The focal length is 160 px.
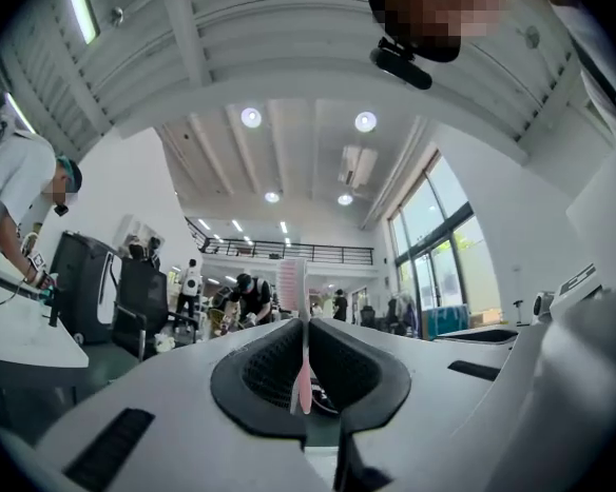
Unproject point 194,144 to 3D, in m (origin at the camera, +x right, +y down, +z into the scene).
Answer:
(-4.082, -3.665, 4.387)

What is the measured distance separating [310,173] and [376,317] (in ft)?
18.731

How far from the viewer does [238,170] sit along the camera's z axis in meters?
5.727

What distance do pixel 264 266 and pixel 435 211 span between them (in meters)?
5.814

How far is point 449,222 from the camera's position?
9.169ft

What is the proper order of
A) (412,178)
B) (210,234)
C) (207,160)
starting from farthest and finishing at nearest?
1. (210,234)
2. (207,160)
3. (412,178)

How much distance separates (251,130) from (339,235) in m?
5.077

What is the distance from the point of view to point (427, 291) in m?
3.444

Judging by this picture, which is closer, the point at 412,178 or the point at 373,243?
the point at 412,178

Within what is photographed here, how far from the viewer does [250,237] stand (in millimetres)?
7374

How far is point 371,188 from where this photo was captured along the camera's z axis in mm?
5562

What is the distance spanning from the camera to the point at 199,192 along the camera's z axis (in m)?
6.702

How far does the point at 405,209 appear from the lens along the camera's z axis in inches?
183.92

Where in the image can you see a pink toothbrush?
(305, 392)

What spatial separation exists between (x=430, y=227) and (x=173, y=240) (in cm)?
644.0

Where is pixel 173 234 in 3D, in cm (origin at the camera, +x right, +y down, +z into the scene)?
(-330.4, -26.7, 319.8)

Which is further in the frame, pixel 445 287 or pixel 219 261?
pixel 219 261

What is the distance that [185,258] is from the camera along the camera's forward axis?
3772mm
